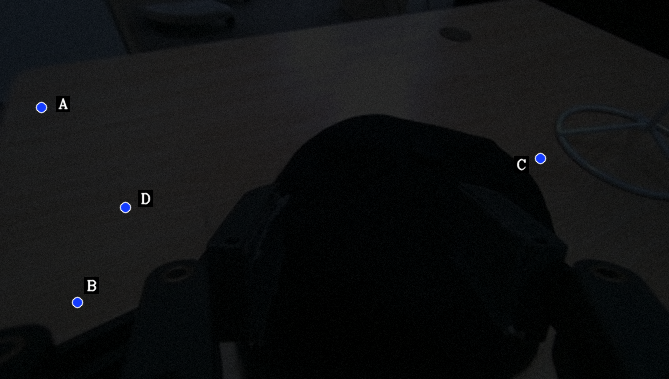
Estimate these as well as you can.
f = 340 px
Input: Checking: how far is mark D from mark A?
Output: 0.177 m
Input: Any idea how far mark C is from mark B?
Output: 0.386 m
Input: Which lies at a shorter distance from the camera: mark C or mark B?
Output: mark B
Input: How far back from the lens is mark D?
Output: 0.259 m
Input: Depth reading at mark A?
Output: 0.335 m
